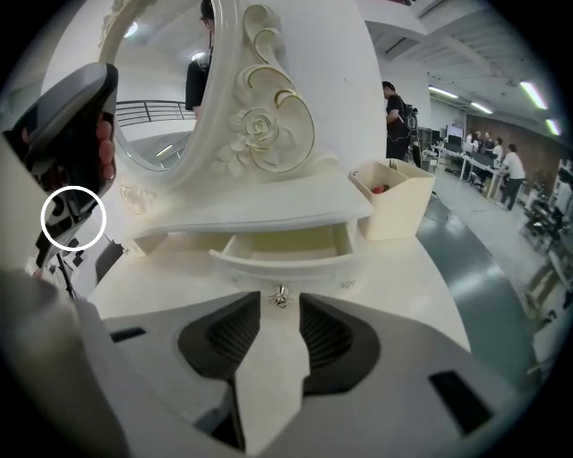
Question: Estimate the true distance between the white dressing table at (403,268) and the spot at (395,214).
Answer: Straight line: 7.8 centimeters.

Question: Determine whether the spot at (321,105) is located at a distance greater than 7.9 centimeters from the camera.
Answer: Yep

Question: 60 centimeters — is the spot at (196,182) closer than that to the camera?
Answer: Yep

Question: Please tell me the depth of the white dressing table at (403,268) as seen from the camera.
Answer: Estimated at 14.5 centimeters.

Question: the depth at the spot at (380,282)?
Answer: Depth: 14.3 centimeters.

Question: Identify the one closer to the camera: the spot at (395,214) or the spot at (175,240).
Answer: The spot at (395,214), by the look of it.

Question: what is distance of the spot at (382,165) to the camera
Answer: About 19.6 centimeters from the camera.

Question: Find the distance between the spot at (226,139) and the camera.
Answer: 20.7 centimeters or so.

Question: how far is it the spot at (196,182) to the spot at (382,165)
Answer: Somewhere around 37.3 centimeters.

